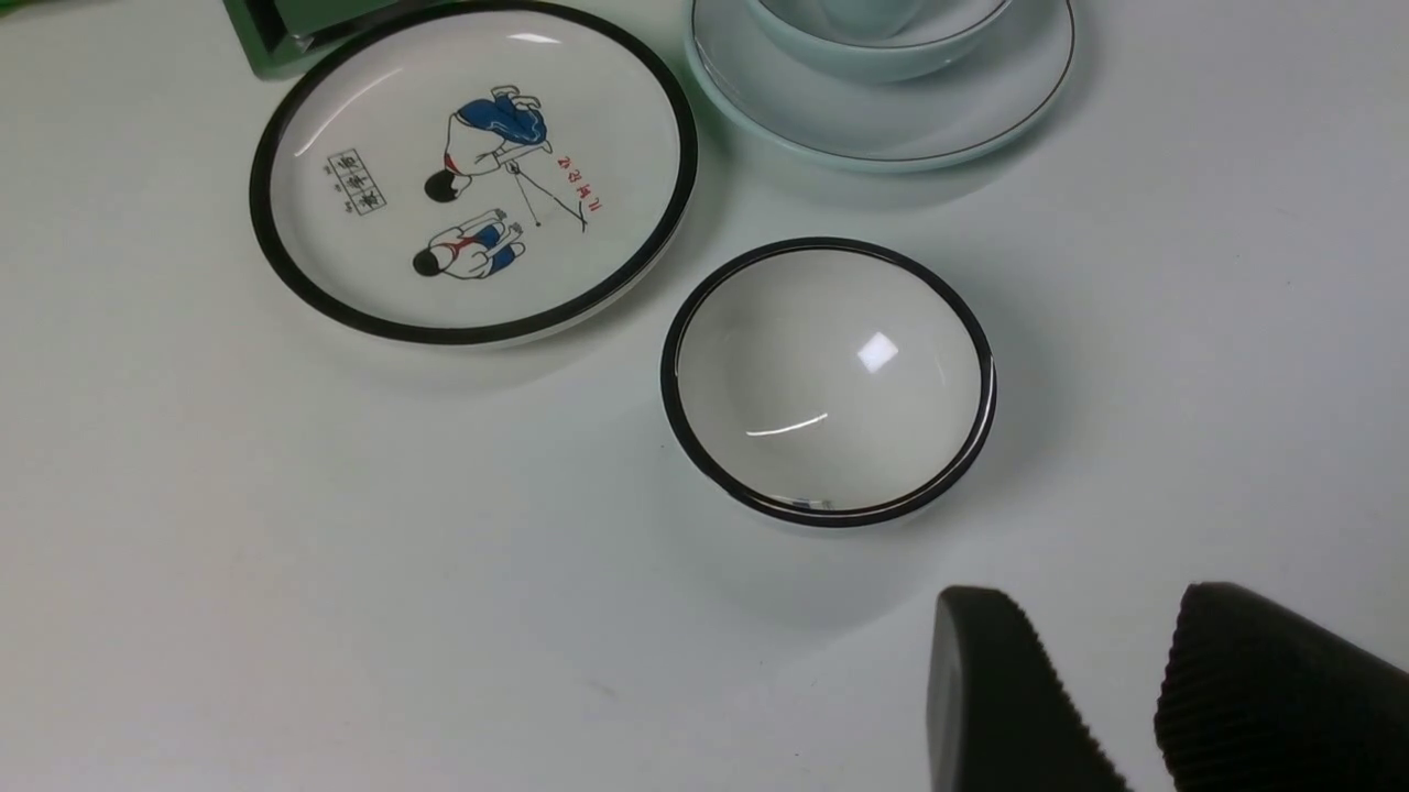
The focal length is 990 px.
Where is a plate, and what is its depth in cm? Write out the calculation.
Pixel: (471, 177)
Edge pixels: (252, 172), (695, 172)
Size in the image = 695 - 252 = 443 px
True size ≈ 18.7 cm
Depth = focal length × true size / size in the image = 990 × 18.7 / 443 = 41.8 cm
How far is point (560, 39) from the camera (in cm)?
46.3
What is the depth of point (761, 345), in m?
0.379
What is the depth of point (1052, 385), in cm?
39.1
